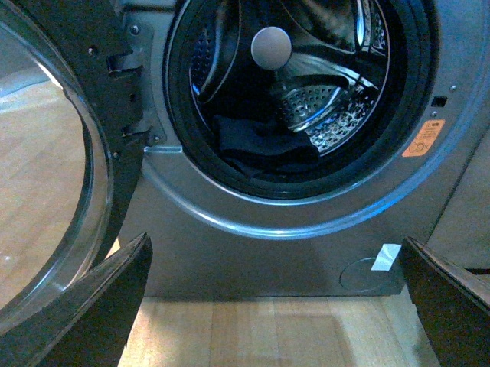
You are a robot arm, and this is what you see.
Operator: The washing machine seen at (288, 183): how far in front of the fingers, along the direction the hand points?
[A] 0.858 meters
[B] 0.394 meters
Robot: B
Operator: Lateral offset, tool tip to the washing machine seen at (288, 183)?
[A] left: 0.068 meters
[B] right: 0.068 meters
Robot: B
